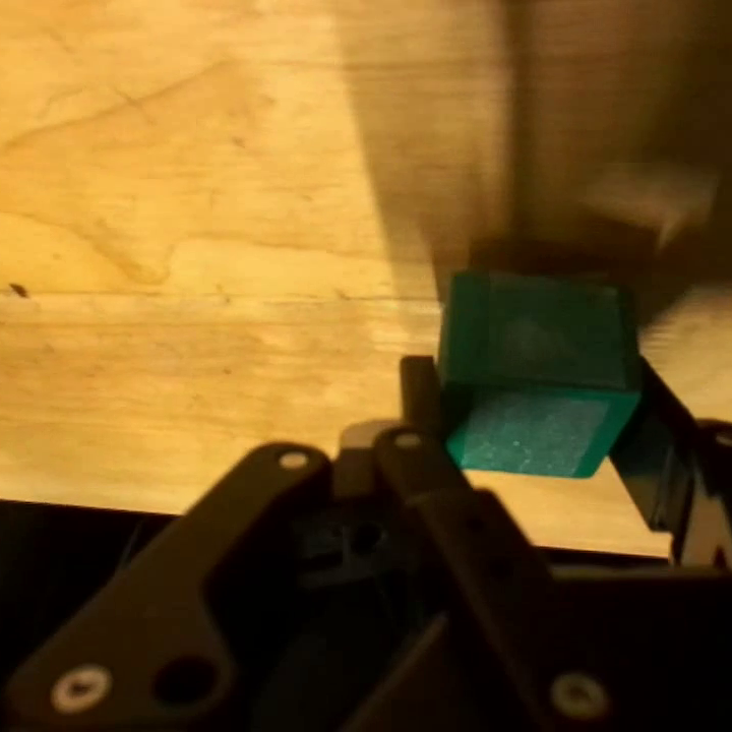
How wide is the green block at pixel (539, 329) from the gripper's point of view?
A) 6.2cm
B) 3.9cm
B) 3.9cm
